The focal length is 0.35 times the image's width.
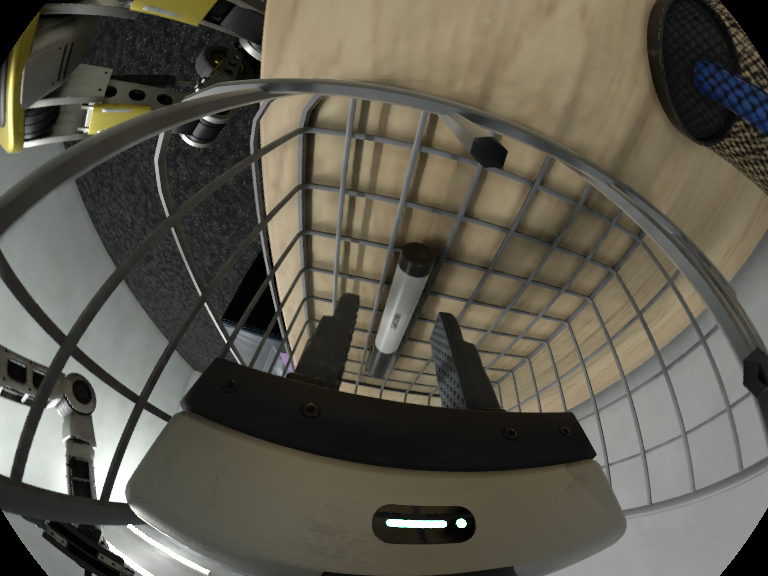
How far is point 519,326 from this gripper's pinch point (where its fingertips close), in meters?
0.100

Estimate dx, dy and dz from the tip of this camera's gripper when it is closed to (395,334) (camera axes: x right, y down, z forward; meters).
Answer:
(0.000, 0.012, 0.014)

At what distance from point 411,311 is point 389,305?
0.013m

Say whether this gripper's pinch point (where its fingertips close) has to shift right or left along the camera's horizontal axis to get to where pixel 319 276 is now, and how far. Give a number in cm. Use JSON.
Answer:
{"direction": "left", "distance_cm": 4.8}

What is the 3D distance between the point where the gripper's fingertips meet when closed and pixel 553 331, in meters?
0.133

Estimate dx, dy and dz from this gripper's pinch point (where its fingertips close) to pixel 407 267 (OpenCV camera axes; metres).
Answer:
(0.004, -0.027, -0.027)

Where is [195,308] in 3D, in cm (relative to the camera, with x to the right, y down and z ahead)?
(-5.4, 0.6, 6.3)

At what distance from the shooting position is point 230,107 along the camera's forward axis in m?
0.023

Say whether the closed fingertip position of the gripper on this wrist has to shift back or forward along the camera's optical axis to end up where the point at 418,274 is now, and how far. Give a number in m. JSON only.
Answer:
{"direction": "back", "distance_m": 0.026}

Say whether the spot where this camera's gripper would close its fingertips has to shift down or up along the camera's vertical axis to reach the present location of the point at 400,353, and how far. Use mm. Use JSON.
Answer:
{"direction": "down", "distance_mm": 37}

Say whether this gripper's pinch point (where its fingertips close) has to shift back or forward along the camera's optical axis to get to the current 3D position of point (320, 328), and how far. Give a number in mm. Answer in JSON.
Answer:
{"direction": "back", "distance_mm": 44}

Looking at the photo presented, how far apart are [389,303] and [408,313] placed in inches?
0.48

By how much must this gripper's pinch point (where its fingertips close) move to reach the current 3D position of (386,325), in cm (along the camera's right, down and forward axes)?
(-0.6, 0.6, 1.1)

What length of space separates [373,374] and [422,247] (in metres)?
0.127

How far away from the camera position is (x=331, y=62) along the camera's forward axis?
0.076 meters

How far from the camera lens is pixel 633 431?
19.6cm

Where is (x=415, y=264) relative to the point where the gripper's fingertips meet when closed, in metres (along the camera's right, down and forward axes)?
(0.007, -0.028, -0.030)

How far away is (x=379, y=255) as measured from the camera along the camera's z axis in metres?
0.149

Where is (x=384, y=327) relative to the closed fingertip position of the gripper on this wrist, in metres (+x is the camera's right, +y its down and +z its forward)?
(-0.007, 0.007, 0.014)

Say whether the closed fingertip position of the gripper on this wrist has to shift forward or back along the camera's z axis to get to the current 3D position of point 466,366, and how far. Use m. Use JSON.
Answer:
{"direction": "back", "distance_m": 0.049}
